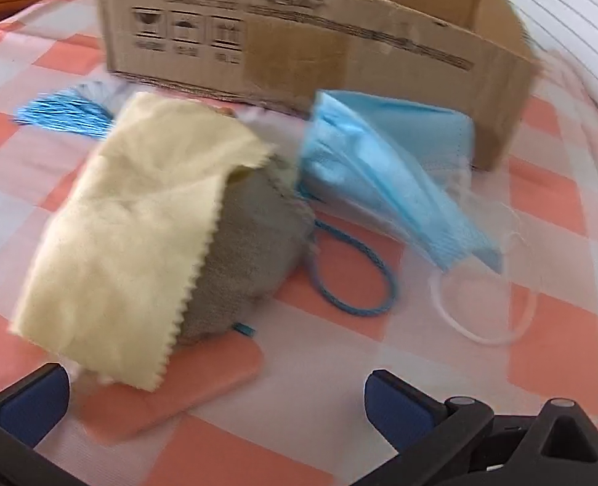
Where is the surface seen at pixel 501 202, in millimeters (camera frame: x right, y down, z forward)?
(114, -23, 238)

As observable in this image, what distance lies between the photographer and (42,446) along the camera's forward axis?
0.394ft

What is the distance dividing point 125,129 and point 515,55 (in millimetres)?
191

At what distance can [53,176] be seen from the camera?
20.2cm

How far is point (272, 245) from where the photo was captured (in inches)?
6.77

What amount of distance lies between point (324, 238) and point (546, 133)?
0.22m

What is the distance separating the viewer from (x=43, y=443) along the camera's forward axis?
0.12 meters

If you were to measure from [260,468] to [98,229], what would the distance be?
9.8 centimetres

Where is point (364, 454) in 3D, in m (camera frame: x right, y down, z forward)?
(0.024, 0.070, 0.141)

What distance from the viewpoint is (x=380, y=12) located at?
198mm

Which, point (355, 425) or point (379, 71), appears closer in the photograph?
point (355, 425)

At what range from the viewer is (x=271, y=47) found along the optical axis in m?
0.23

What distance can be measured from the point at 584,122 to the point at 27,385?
0.43m

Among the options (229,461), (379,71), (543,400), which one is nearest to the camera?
(229,461)

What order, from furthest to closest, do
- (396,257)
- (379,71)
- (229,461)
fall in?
1. (379,71)
2. (396,257)
3. (229,461)

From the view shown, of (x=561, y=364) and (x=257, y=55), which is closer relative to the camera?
(x=561, y=364)

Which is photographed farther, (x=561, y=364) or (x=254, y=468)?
(x=561, y=364)

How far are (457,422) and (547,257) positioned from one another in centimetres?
16.2

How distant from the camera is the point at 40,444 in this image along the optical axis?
12.0 centimetres

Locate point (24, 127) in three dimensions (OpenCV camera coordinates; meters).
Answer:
(-0.155, -0.069, 0.224)

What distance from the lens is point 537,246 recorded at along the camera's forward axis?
220mm

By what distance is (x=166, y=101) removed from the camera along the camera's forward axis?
211 millimetres

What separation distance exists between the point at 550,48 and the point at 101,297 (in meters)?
0.58
